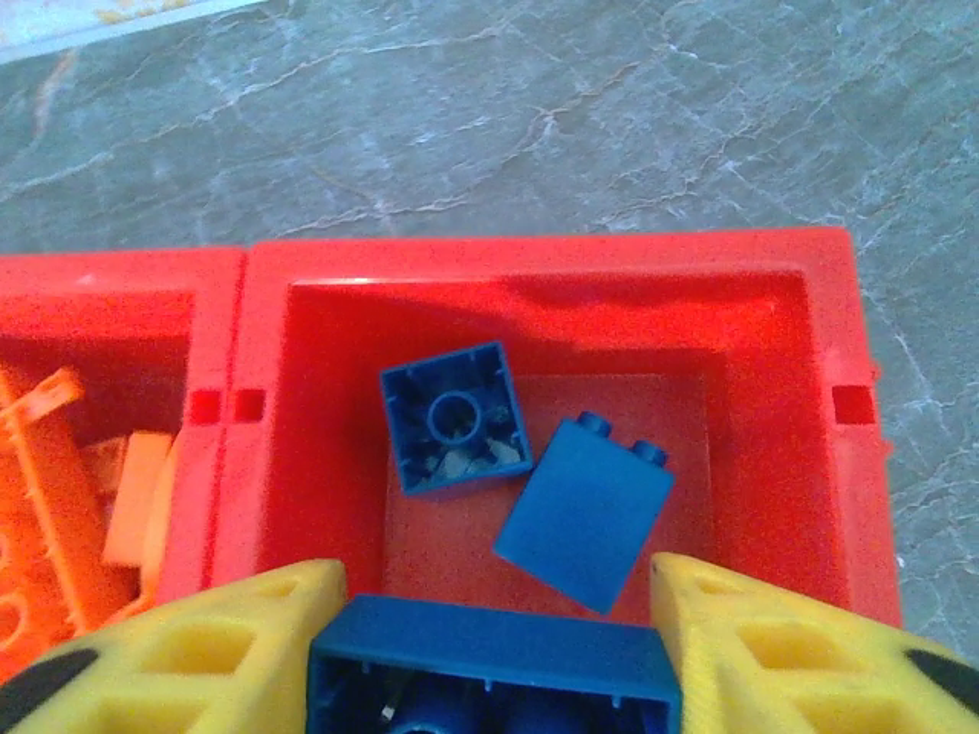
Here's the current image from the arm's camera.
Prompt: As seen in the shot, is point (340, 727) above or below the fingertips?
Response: below

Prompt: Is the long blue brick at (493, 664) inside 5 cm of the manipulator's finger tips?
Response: yes

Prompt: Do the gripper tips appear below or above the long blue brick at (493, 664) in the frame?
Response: above

